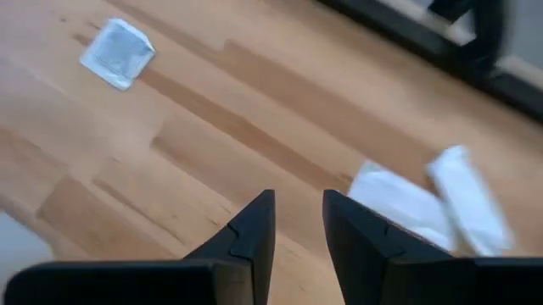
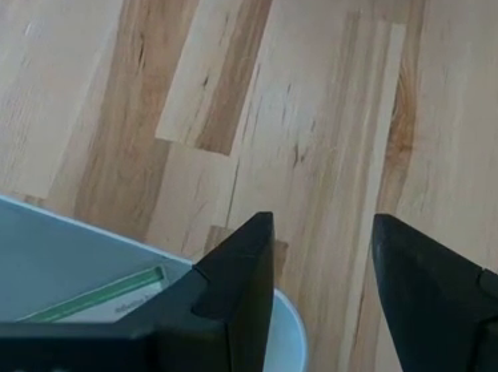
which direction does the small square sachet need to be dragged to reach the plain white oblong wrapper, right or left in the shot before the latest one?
Right.
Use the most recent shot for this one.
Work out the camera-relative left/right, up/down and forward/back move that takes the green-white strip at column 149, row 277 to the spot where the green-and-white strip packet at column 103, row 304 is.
Left by 2.3cm, down by 1.4cm and back by 0.2cm.
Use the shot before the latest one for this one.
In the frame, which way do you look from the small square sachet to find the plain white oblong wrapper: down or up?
Down.
